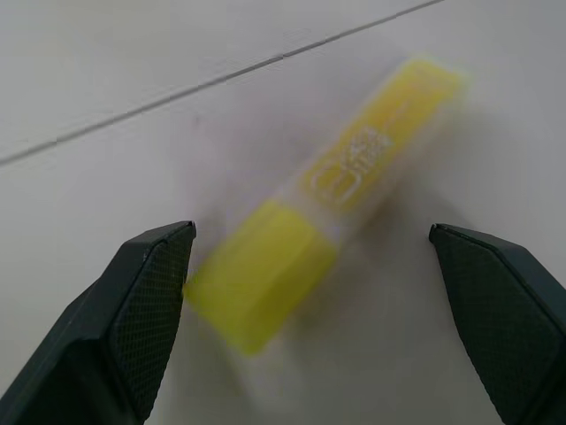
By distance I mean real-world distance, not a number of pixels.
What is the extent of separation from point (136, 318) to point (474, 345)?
2.83 inches

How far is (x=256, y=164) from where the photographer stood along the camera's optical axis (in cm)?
11.4

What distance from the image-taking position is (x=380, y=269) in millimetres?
100

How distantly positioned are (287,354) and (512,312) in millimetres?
51

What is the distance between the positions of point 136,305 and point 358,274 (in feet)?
0.198

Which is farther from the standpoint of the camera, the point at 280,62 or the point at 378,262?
the point at 280,62

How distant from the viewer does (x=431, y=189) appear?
0.359 feet

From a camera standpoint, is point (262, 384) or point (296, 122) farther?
point (296, 122)

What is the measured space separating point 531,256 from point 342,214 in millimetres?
43

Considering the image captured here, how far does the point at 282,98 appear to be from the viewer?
0.433ft

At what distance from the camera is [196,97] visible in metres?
0.136

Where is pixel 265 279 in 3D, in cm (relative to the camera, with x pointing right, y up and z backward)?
(-0.3, -1.7, -8.6)

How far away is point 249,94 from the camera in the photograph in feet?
0.444

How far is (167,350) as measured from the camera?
0.251 ft

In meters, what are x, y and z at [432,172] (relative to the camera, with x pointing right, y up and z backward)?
(0.049, 0.013, -0.110)

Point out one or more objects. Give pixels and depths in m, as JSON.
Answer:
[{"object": "highlighter", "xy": [327, 189], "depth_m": 0.098}]

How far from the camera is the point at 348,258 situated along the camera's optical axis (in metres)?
0.102
